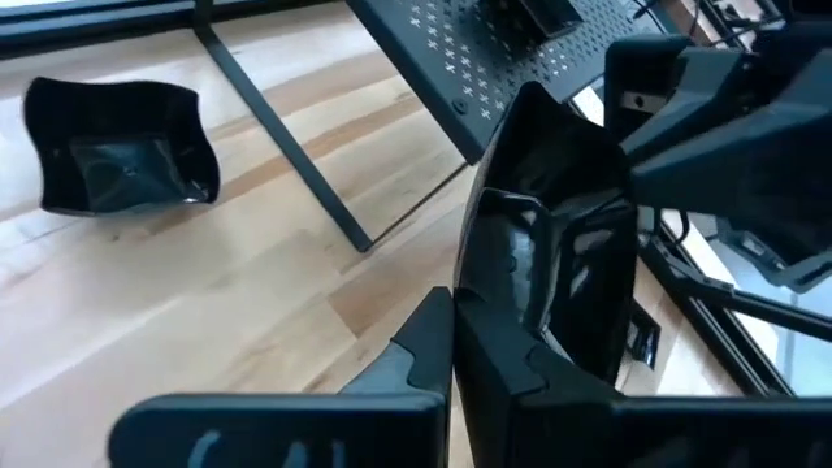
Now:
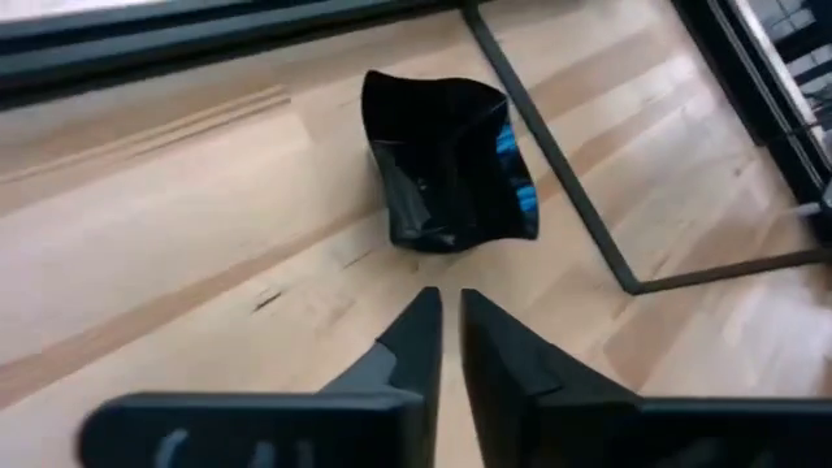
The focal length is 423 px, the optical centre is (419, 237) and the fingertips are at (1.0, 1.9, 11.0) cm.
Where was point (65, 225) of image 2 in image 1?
out of view
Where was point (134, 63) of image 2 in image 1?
out of view
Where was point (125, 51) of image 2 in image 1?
out of view
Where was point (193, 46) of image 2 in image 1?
out of view
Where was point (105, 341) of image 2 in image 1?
out of view
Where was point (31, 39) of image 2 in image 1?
out of view
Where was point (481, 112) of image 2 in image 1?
[172, 107]
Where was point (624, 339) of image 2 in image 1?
[352, 291]
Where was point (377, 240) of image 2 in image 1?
[66, 216]
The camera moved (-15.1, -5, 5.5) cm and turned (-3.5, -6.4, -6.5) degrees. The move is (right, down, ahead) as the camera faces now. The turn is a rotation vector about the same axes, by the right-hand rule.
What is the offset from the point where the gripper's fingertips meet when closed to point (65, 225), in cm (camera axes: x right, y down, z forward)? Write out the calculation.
In image 1: out of view, so can't triangulate
Estimated depth ~ 15.4 cm
Right of the camera ~ -13.1 cm
Down from the camera ~ -0.4 cm
From the fingertips = (right, down, depth) - fingertips = (-13.1, -0.4, 15.4) - (1.0, 1.9, 11.0) = (-14.1, -2.3, 4.4) cm
If I closed now, would that point be between the fingertips? no
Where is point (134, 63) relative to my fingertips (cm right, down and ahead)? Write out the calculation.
In image 1: out of view, so can't triangulate
Estimated depth ~ 17.3 cm
Right of the camera ~ -11.8 cm
Down from the camera ~ -7.2 cm
From the fingertips = (right, down, depth) - fingertips = (-11.8, -7.2, 17.3) - (1.0, 1.9, 11.0) = (-12.8, -9.1, 6.3) cm
If I closed now, would that point be between the fingertips? no
